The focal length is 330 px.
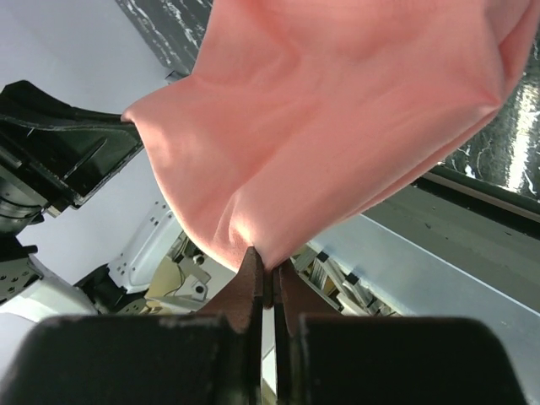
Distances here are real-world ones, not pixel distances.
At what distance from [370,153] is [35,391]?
0.442ft

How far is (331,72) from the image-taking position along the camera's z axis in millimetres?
197

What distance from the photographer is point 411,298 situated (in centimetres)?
60.7

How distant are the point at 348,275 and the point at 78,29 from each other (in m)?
0.777

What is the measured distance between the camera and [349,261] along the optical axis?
2.492 feet

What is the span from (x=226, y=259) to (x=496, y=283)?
309 mm

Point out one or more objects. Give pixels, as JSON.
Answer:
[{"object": "cloth", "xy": [337, 110]}]

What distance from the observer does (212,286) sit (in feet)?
3.461

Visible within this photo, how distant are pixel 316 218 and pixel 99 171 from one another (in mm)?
212

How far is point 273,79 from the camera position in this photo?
0.721ft

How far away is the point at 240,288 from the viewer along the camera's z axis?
0.300 ft

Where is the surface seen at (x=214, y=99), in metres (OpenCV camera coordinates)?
(-0.041, -0.075, 0.230)

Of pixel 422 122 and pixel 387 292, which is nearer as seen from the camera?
pixel 422 122

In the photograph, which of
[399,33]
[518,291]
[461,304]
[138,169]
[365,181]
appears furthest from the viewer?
[138,169]

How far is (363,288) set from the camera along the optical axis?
867mm

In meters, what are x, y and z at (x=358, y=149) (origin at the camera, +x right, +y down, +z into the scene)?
(0.038, -0.025, 0.148)

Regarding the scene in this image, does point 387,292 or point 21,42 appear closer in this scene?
point 21,42

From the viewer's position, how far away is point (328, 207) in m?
0.134
